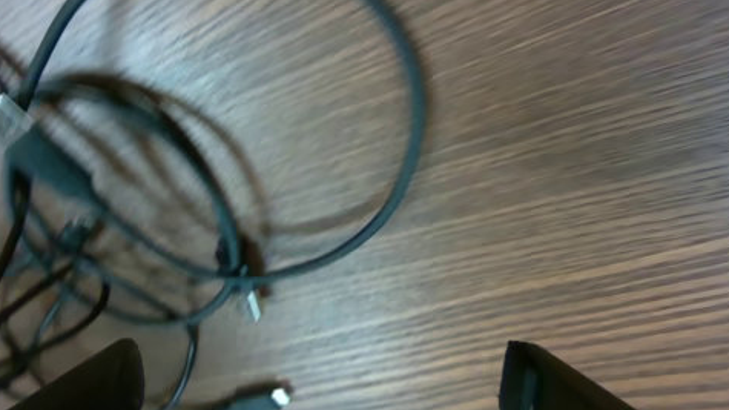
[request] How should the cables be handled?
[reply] Gently, without yanking or sharply bending them.
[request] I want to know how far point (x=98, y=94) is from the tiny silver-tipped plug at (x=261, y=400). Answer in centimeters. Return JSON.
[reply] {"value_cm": 14.8}
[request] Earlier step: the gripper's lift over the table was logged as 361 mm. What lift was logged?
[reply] The logged lift was 361 mm.
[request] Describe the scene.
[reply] Dark cables lie in a loose tangle on the left side of a brown wood-grain surface, with a few metal-tipped connectors among them. The right side of the surface is mostly clear. Two dark gripper fingers show at the bottom edge.
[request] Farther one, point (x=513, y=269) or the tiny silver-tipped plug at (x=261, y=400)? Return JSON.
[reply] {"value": "tiny silver-tipped plug at (x=261, y=400)"}
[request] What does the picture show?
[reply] It shows a slightly blurry close view of tangled dark cables on a wood-grain surface, with gripper fingers at the bottom edge.
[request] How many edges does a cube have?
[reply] A cube has 12 edges.
